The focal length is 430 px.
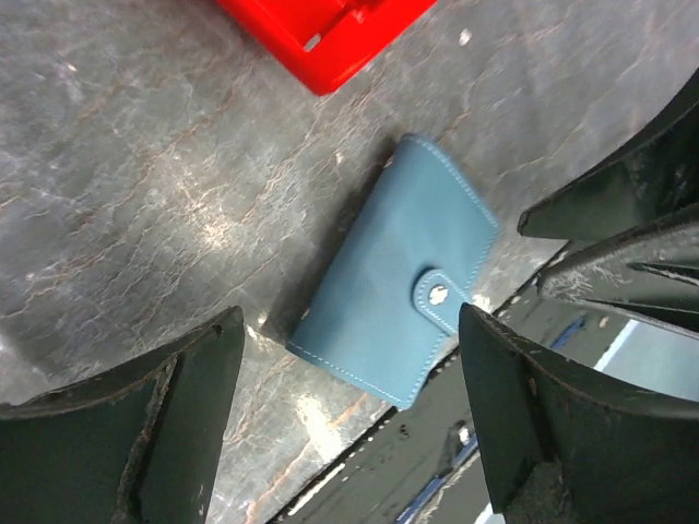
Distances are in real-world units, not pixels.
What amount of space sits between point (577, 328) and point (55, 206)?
32.6 cm

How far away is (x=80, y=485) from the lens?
6.2 cm

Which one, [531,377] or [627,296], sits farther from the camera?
[627,296]

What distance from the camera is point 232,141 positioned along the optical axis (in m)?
0.15

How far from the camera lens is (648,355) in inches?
16.28

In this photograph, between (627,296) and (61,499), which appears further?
(627,296)

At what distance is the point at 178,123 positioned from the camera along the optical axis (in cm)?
14.0

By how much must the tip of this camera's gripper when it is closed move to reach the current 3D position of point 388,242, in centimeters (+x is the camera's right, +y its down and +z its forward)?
(1.5, -2.8, 2.2)

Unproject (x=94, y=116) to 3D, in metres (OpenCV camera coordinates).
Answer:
(-0.078, -0.044, 0.126)

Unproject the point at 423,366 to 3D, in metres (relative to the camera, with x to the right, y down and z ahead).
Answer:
(0.031, 0.048, 0.200)

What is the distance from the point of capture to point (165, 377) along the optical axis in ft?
0.29

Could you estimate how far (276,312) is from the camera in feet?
0.56

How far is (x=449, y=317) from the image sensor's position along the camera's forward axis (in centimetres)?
20.0

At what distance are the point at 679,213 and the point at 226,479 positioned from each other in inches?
8.03

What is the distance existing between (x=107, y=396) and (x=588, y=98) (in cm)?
32.8

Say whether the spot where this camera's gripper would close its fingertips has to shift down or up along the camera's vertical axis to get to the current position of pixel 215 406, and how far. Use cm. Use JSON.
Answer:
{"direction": "down", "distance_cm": 2.1}

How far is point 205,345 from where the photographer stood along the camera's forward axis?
0.367ft

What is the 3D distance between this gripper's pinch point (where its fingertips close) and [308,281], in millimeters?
36

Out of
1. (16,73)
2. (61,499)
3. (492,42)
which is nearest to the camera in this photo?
(61,499)

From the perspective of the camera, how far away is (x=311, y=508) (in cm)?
19.5

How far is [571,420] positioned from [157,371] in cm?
8.1

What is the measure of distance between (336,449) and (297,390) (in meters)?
0.04

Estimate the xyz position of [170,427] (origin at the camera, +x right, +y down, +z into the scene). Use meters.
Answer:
(-0.039, 0.035, 0.091)

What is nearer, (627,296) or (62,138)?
(62,138)

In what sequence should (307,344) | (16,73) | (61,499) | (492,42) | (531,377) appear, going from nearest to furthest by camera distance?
(61,499) → (531,377) → (16,73) → (307,344) → (492,42)

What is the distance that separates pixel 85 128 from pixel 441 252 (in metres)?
0.14

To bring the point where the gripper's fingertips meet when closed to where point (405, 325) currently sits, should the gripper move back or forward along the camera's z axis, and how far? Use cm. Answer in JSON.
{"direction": "forward", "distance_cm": 3.8}
